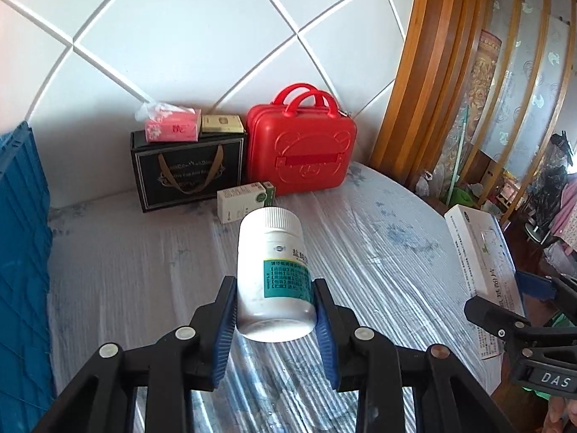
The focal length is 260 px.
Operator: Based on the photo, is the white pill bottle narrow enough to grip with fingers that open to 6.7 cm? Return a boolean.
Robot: true
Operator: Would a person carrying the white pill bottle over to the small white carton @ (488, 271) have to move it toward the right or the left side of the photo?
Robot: right
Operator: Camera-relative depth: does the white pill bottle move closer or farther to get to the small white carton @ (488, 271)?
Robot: farther
